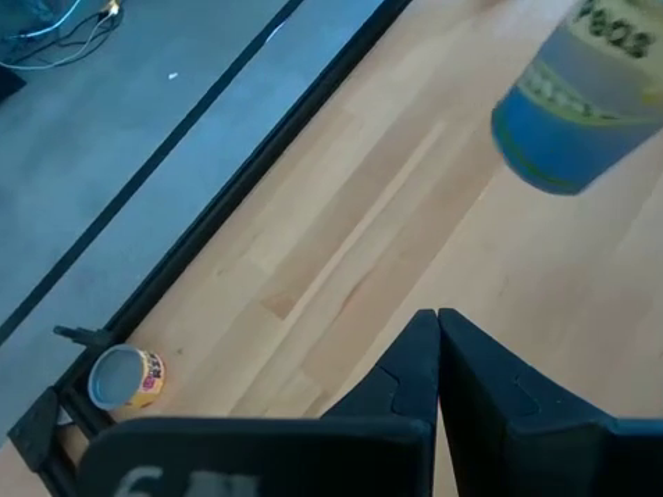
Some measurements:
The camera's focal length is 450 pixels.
what is distance of the small can at x=123, y=379 to the camera Answer: It's 45.5 cm away.
For my lab report, what is the width of the small can at x=123, y=379? Answer: Best guess: 7.4 cm.
Determine the distance from the blurred can at x=616, y=81 to the small can at x=123, y=379. Answer: Around 49.8 cm, point to point.
